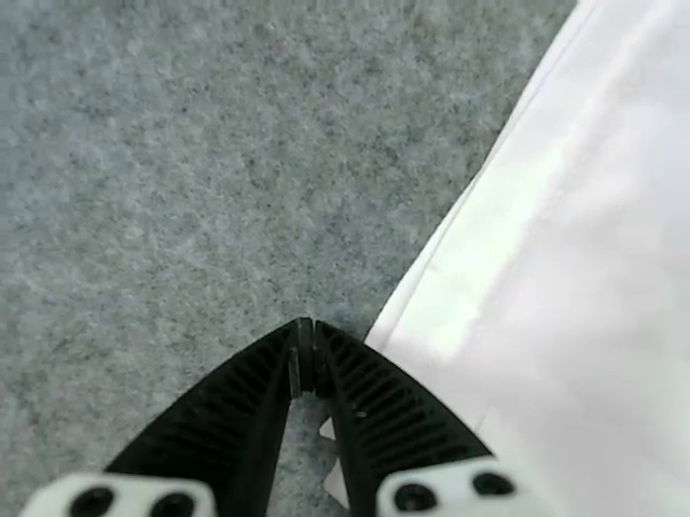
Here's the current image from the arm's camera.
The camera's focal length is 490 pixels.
viewer distance to the surface at [256, 128] = 12.9cm.
measured distance the white shirt at [582, 280] to the surface at [546, 338] = 1.7cm.
range to the white shirt at [582, 280] = 12.4cm.
the surface at [515, 234] ↔ the surface at [442, 17] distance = 5.8cm.
lens-to-surface at [546, 338] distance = 12.5cm.
the surface at [442, 17] distance from lens = 12.4cm.
measured depth of the surface at [515, 234] = 12.5cm.
measured depth of the surface at [580, 321] = 12.4cm.
